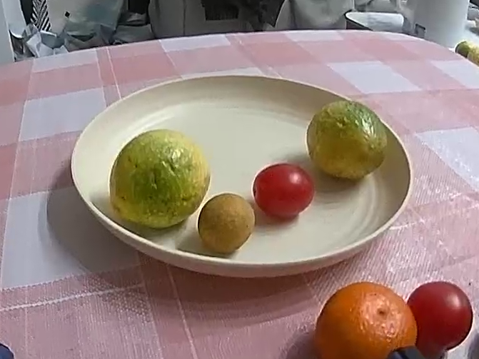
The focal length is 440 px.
Is the small red tomato at column 283, row 190 too broad to fit between fingers with a 80 mm opening?
Answer: No
Say whether the orange at column 365, row 330 appears up or down from the brown longan in the image.
Answer: Down
From what you can see on screen, is the orange at column 365, row 330 up or down from the small red tomato at column 283, row 190?
Answer: Down
in the image, relative to the brown longan, is the orange at column 365, row 330 left or right?
Answer: Right
From the camera's viewpoint, does the small red tomato at column 283, row 190 sit closer or farther than the orange at column 365, row 330?
Answer: Farther
Which direction, right or left, gets the small red tomato at column 283, row 190 over to the orange at column 365, row 330?
Answer: Right
